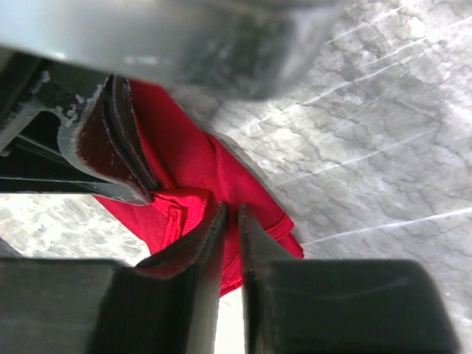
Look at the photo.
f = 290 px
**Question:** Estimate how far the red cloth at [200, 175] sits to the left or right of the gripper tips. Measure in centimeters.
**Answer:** Left by 1.7 centimetres.

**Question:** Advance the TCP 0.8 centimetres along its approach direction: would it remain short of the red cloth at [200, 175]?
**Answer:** Yes.

